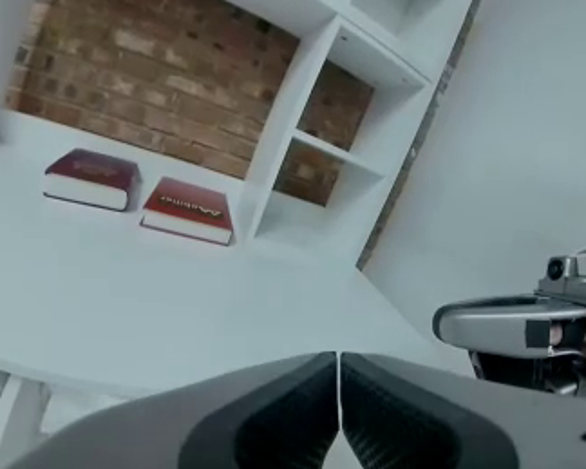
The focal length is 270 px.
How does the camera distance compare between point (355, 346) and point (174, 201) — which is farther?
point (174, 201)

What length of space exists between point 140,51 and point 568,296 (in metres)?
0.937

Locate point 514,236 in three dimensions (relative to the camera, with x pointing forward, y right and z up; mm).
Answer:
(613, 612, -12)

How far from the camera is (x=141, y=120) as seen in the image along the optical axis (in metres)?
0.688

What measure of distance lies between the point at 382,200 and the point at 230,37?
2.001 feet

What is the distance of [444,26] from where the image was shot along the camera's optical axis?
1.730ft

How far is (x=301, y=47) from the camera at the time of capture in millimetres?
610

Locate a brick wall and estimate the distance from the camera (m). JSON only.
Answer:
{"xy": [152, 57], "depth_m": 0.626}

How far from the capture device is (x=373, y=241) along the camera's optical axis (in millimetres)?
1104

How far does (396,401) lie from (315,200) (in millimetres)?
888

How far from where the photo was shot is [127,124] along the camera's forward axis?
0.680 m

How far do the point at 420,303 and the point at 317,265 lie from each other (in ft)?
1.611

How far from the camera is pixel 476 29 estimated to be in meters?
0.786

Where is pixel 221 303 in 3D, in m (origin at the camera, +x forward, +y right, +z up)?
(0.376, -0.100, -0.095)

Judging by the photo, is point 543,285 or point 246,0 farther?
point 246,0

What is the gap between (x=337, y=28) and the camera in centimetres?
45.2

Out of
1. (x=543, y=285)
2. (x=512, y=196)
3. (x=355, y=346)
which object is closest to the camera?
(x=543, y=285)

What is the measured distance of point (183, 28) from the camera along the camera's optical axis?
61.3cm
